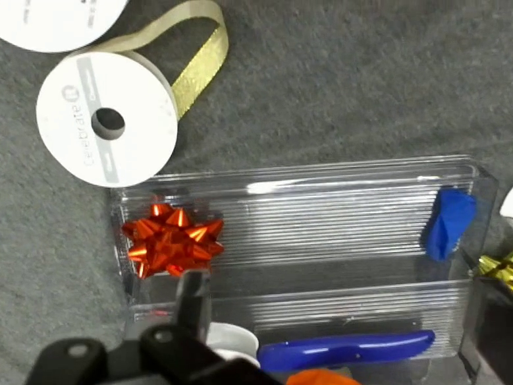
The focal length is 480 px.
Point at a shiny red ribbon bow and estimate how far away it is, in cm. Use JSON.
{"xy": [175, 248], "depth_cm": 32.7}
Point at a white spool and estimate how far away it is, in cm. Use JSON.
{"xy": [99, 80], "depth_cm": 27.6}
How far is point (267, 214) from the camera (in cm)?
34.7
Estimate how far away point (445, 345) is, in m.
0.382
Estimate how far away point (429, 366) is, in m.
0.378
